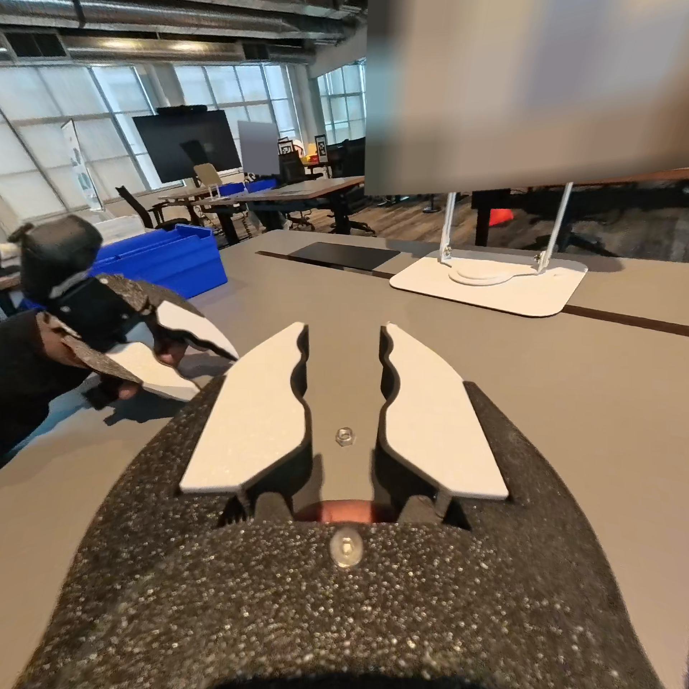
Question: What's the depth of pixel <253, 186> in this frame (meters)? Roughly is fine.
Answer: 3.27 meters

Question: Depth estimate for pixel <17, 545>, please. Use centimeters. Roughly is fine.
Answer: 21 centimeters

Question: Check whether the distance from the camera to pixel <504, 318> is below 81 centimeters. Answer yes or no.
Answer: yes

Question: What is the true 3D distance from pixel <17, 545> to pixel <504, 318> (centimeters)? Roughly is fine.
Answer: 46 centimeters

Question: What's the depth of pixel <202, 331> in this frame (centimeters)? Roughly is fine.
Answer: 30 centimeters

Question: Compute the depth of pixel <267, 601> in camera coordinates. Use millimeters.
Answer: 43 millimeters

